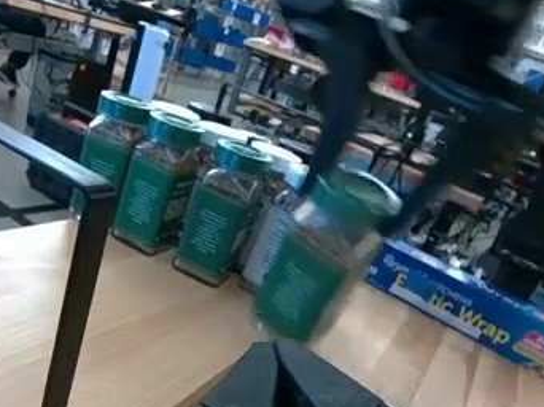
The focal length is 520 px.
Set the gripper width for the green-lidded spice jar at <163, 162>: how wide is it?
Answer: Just about 2.0 in.
How far does the lid at <174, 131> lie from the point of view of this shot?
Answer: Looks like 15.1 in.
Give an estimate of the overall length of the green-lidded spice jar at <163, 162>.
Answer: 4.2 in.
